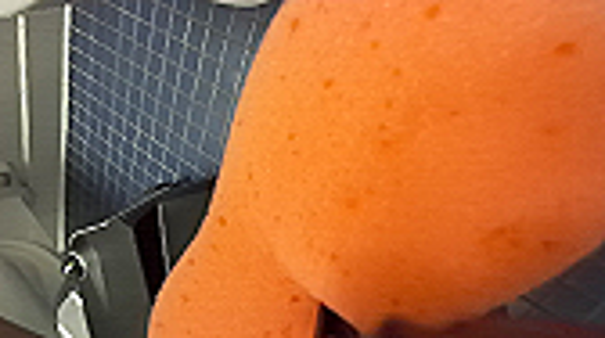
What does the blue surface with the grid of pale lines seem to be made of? small tiles
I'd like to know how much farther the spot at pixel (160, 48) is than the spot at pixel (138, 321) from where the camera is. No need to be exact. around 219 millimetres
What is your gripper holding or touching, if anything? no gripper can be seen
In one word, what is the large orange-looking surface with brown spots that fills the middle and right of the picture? skin
